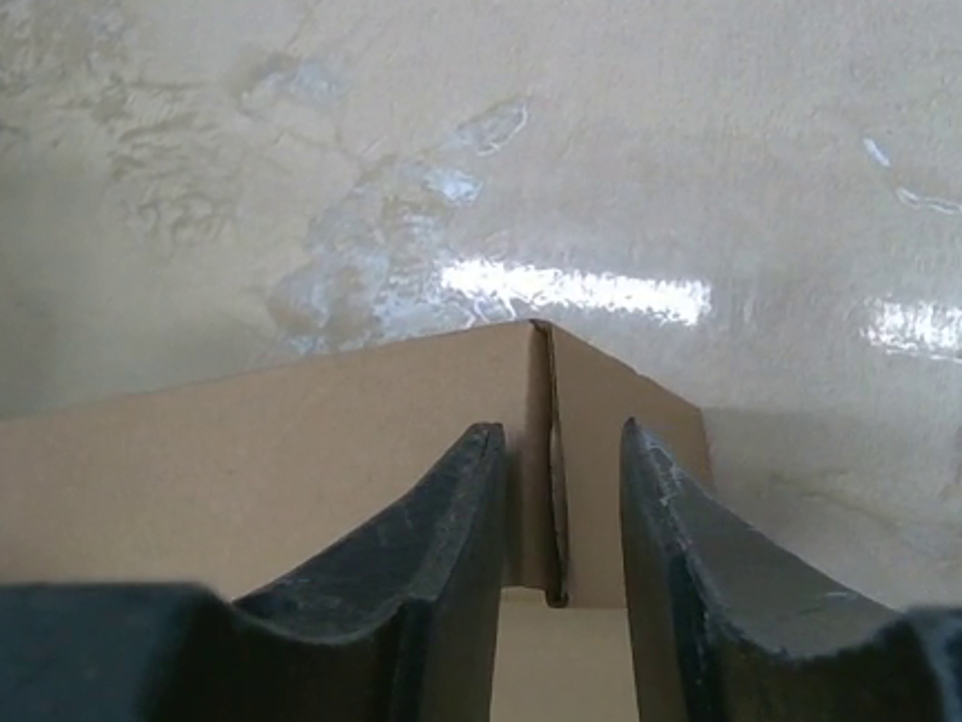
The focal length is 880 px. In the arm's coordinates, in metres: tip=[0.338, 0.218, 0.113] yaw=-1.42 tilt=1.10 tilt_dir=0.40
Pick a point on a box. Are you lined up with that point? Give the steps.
Box: pixel (223, 480)
Going straight down, the gripper lands at: (577, 443)
Gap right in the image ≈ -0.079 m
Gap up in the image ≈ -0.006 m
Image right, in the arm's axes = (cos(yaw), sin(yaw)) = (cos(-1.42), sin(-1.42)) = (0.150, -0.989)
Image up, in the arm's axes = (-sin(yaw), cos(yaw)) = (0.989, 0.150)
Move = gap right · image right + gap up · image up = -0.079 · (0.150, -0.989) + (-0.006) · (0.989, 0.150) = (-0.018, 0.077) m
Goal = tip + move = (0.338, 0.218) + (-0.018, 0.077) = (0.320, 0.295) m
Length of the move = √((-0.018)² + 0.077²) = 0.079 m
Lined up (within 0.02 m)? 0.079 ≥ 0.02, so no
